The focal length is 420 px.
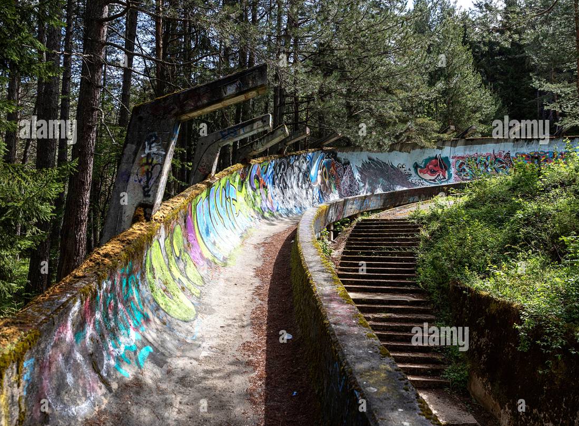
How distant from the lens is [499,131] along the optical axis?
32237 millimetres

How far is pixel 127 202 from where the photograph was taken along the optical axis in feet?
21.8

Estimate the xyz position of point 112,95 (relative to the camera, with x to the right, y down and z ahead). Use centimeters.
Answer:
(-367, -243, 879)

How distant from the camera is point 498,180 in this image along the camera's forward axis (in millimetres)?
13941

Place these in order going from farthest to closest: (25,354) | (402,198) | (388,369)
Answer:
(402,198)
(388,369)
(25,354)

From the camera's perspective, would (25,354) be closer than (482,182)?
Yes

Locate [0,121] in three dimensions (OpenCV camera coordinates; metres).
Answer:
(-4.81, -1.52, 7.02)

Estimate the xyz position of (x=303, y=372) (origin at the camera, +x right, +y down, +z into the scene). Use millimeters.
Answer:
(153, 1803, 4742)

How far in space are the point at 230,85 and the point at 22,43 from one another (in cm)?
376

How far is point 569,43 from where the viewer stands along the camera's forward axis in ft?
61.1

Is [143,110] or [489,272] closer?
[143,110]

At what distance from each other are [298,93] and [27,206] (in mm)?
7610

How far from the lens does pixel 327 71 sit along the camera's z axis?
18.2 meters

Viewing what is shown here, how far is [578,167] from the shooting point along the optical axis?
1150 centimetres

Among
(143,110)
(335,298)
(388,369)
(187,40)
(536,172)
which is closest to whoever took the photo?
(388,369)

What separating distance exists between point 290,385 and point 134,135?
14.9ft

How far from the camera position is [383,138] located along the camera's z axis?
67.1 feet

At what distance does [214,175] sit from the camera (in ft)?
37.2

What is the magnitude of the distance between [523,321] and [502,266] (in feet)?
7.15

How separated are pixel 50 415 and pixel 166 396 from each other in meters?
1.33

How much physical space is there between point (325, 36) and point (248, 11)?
534 cm

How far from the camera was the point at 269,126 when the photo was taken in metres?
12.6

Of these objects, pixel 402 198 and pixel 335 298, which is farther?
pixel 402 198
